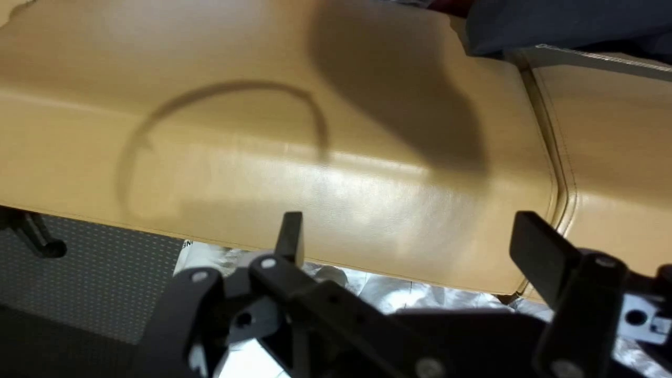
What's the depth to the spot at pixel (646, 319)? No need to be exact.
Answer:
The camera is 11 cm from the spot at pixel (646, 319).
farther from camera: the spot at pixel (163, 65) than the spot at pixel (607, 54)? Yes or no?
Answer:
No
What's farther from the viewpoint: the spot at pixel (577, 147) or the spot at pixel (266, 271)?
Answer:
The spot at pixel (577, 147) is the farther one.
How far back from the lens is the spot at pixel (542, 282)? No need to be exact.
Answer:
Approximately 14 cm.
The spot at pixel (163, 65) from the spot at pixel (646, 319), distance? No need to be exact.
Answer:
The distance is about 41 cm.
How far off is the spot at pixel (609, 63) from whoever took this picture? No need to be exact.
Answer:
The depth is 49 cm.
